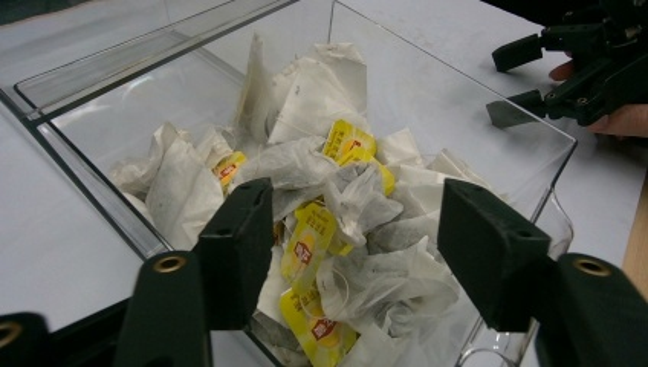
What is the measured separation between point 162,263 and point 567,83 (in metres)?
0.297

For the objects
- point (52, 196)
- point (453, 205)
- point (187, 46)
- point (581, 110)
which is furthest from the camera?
point (581, 110)

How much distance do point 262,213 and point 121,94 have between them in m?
0.241

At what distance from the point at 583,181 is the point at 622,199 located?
1.18 inches

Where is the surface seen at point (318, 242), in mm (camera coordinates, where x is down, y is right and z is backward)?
(22, -2, -125)

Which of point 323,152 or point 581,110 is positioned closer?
point 323,152

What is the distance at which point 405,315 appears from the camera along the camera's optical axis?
0.430 feet

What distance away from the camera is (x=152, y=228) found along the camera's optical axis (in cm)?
9.4

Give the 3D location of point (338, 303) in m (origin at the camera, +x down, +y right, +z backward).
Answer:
(0.046, 0.005, -0.126)

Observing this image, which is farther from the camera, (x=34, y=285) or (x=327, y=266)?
(x=34, y=285)

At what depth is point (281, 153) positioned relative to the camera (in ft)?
0.503

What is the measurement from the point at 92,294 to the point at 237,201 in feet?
0.486

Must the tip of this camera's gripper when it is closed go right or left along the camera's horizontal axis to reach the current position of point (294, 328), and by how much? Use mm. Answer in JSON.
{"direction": "left", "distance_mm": 20}

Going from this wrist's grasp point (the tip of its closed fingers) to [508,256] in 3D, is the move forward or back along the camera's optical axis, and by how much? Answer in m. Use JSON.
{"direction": "back", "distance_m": 0.044}

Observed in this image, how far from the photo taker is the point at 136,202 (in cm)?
16.5

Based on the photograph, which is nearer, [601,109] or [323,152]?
[323,152]

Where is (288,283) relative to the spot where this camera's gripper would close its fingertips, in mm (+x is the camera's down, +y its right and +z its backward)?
(32, -24, -18)

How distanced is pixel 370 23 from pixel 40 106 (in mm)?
145

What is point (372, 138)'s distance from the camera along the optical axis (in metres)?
0.191

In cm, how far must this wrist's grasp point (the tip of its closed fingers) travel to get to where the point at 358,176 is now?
2.5

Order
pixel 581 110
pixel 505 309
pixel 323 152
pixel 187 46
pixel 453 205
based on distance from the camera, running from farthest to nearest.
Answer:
pixel 581 110 → pixel 323 152 → pixel 187 46 → pixel 453 205 → pixel 505 309

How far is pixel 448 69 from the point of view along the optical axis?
0.519 feet

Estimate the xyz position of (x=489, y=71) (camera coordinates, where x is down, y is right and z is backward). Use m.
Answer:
(-0.116, 0.171, -0.340)

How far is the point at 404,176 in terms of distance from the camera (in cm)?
16.0

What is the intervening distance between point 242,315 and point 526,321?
63 millimetres

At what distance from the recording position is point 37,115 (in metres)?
0.101

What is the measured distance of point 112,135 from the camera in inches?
9.40
